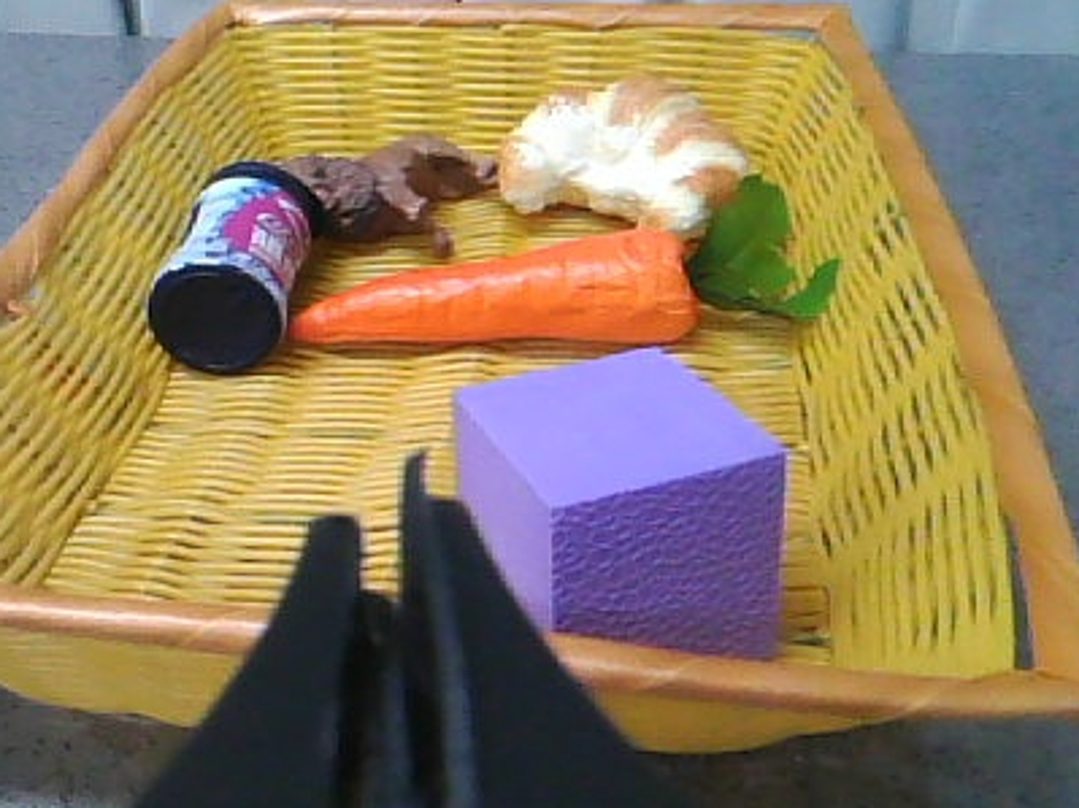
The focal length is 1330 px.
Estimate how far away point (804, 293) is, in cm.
45.9
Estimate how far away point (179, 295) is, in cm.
44.5
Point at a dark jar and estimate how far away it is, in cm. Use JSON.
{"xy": [233, 268], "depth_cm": 43.9}
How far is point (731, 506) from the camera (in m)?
0.301
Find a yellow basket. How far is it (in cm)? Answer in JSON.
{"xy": [193, 628], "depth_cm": 26.9}
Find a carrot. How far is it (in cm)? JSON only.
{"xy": [496, 293], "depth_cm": 45.8}
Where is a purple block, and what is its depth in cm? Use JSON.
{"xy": [623, 512], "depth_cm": 29.2}
